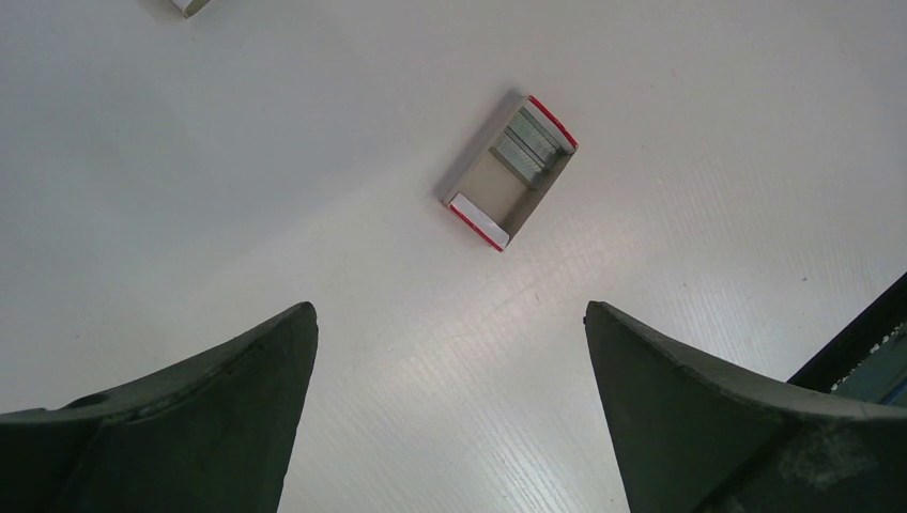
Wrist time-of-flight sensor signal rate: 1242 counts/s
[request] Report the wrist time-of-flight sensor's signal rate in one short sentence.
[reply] The signal rate is 1242 counts/s.
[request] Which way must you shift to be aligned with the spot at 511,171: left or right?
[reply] Right.
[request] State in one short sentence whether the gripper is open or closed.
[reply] The gripper is open.
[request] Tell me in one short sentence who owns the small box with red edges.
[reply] I can't tell from the photo who owns it.
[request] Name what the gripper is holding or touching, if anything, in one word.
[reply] Nothing
